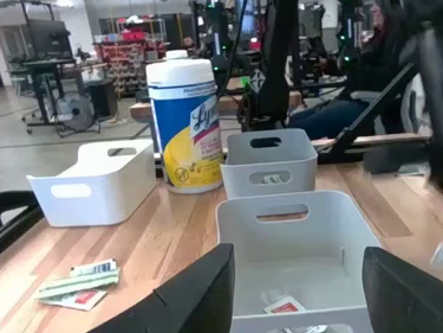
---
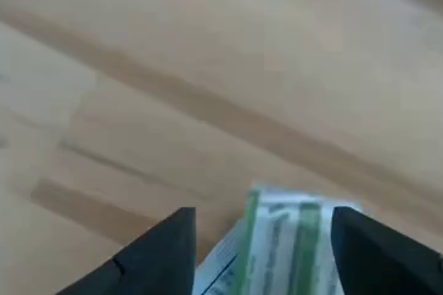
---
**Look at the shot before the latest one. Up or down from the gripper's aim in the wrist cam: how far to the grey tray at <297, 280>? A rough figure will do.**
A correction of 0.17 m down.

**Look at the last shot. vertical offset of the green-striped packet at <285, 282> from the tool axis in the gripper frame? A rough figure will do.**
0.02 m down.

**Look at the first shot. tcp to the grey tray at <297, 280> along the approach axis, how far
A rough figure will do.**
Approximately 0.27 m.

